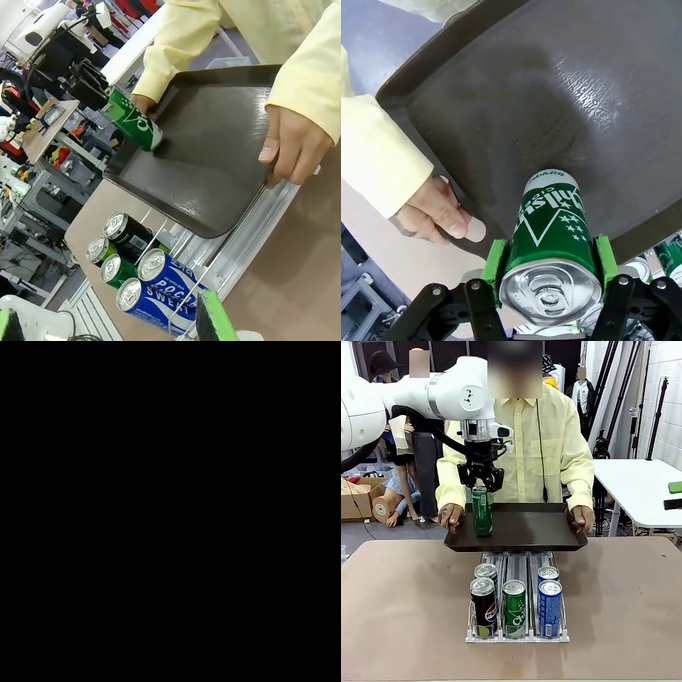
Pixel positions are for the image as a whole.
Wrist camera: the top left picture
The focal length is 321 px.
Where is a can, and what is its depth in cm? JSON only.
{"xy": [136, 118], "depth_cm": 53.8}
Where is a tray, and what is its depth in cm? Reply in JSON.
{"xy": [210, 168], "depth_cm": 48.3}
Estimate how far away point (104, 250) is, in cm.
56.6
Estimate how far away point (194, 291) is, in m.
0.476
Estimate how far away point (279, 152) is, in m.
0.351
